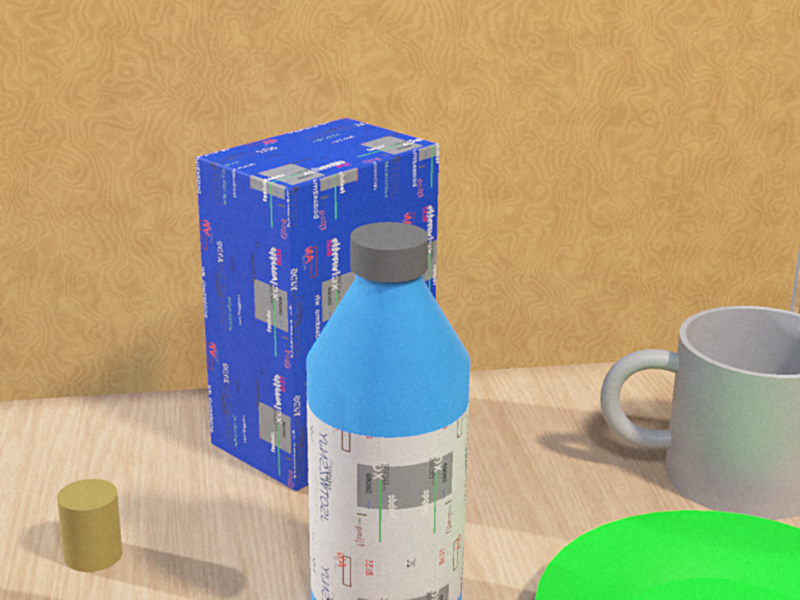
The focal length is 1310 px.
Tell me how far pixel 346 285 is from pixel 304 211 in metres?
0.052

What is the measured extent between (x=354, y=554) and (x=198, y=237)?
0.387m

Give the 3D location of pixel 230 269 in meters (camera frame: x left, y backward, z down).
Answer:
(0.083, -0.644, -0.015)

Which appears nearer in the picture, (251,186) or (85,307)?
(251,186)

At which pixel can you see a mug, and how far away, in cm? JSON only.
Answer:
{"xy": [726, 410], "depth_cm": 62.5}

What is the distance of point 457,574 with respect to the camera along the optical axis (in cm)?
55.0

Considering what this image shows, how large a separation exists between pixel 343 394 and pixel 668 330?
50.2cm

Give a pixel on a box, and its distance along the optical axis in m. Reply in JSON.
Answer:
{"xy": [293, 268], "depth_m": 0.611}

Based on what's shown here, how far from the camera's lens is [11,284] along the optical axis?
0.859 meters

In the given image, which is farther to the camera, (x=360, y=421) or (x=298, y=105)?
(x=298, y=105)

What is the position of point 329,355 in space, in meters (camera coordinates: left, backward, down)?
(0.027, -0.507, 0.021)

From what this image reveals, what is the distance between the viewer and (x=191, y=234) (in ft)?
2.839

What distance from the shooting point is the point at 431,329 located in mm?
505

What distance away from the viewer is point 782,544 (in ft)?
1.961

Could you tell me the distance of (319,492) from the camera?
52.9 centimetres

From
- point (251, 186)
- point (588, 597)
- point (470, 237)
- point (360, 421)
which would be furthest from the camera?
point (470, 237)

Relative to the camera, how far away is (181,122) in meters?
0.834

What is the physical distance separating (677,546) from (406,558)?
0.145 m

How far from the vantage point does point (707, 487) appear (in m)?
0.646
